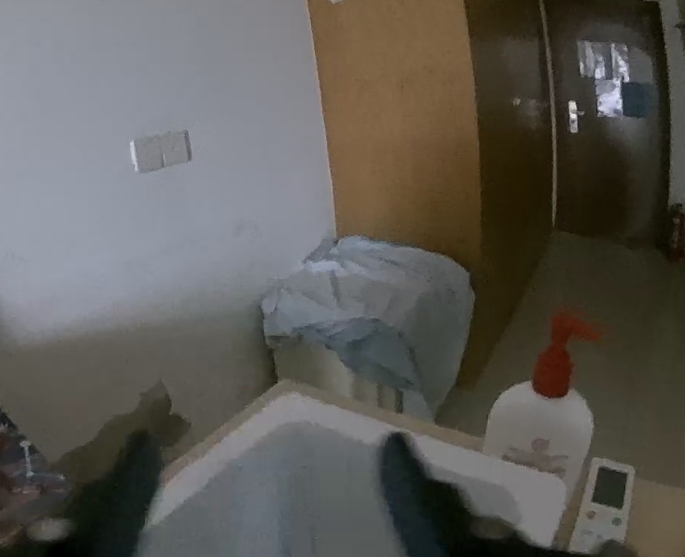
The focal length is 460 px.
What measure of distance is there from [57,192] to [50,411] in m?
0.518

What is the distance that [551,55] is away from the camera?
3.123m

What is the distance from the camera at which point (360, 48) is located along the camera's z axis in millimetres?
1482

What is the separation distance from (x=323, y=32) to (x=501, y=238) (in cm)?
106.0

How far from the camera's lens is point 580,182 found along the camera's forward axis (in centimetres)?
337.7

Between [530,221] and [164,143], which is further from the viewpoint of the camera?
[530,221]

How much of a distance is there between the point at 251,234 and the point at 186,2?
747 millimetres

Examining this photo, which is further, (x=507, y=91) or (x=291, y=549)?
(x=507, y=91)

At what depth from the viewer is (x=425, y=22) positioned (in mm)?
1330

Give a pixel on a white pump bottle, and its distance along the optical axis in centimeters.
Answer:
(540, 411), 27.2 centimeters

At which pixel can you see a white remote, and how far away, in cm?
(604, 505), 31.5 cm

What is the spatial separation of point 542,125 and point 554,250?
3.207ft

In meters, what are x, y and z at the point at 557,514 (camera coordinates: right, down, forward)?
(0.099, 0.099, 0.167)

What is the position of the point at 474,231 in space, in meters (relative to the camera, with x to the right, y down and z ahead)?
(0.458, -0.166, 1.528)

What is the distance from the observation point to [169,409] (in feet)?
3.952

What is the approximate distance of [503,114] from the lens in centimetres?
170.8

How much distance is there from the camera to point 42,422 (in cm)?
86.3

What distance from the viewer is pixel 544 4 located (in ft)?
9.747
